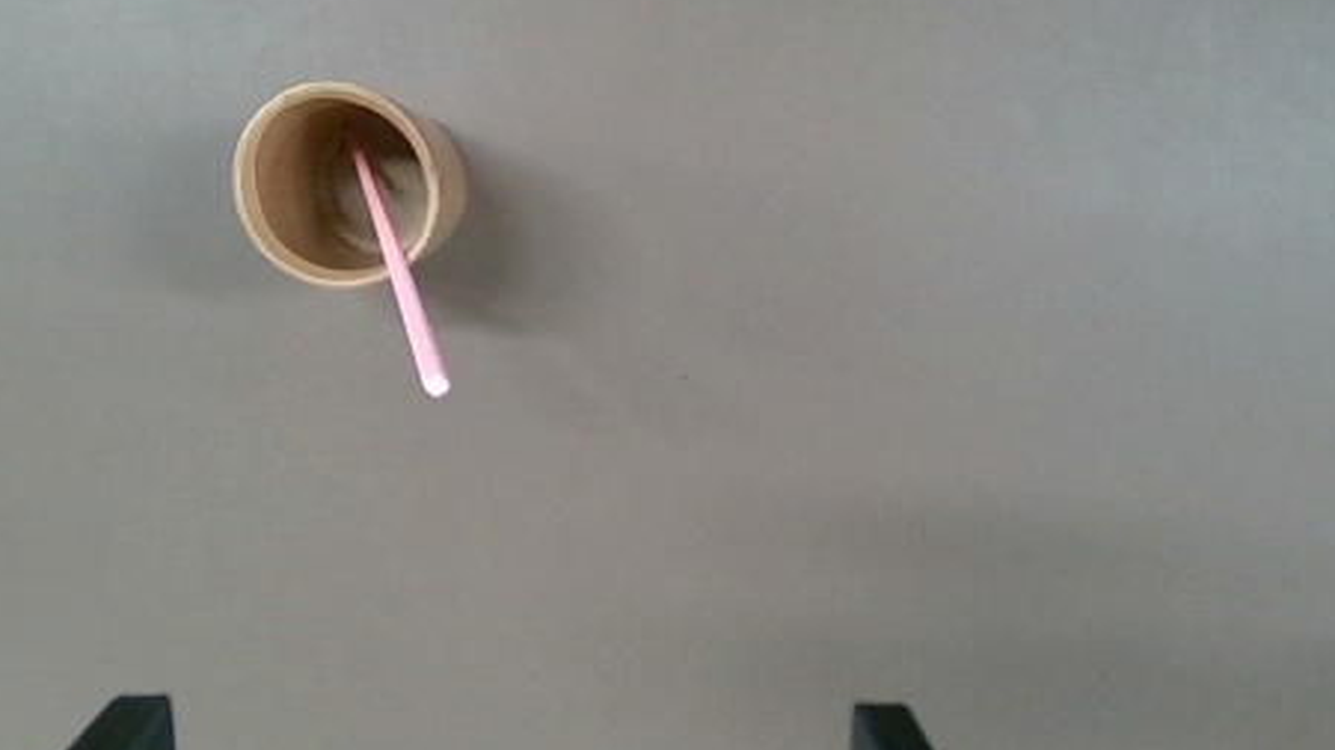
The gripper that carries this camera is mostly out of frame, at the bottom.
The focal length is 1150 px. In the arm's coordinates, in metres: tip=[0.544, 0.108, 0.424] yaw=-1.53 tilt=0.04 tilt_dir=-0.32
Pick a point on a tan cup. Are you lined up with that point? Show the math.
Tan cup: pixel (292, 173)
Where the gripper would land: (560, 364)
Offset right in the picture ~ -0.118 m
Offset up in the picture ~ 0.096 m
Picture right, in the arm's axes = (cos(yaw), sin(yaw)) = (cos(-1.53), sin(-1.53)) = (0.041, -0.999)
Picture up, in the arm's axes = (-sin(yaw), cos(yaw)) = (0.999, 0.041)
Move = offset right * picture right + offset up * picture up = -0.118 * (0.041, -0.999) + 0.096 * (0.999, 0.041) = (0.091, 0.122) m
New position = tip + move = (0.544, 0.108) + (0.091, 0.122) = (0.635, 0.230) m
Distance to move = sqrt(0.091**2 + 0.122**2) = 0.152 m
Lined up (within 0.02 m)? 0.152 >= 0.02, so no
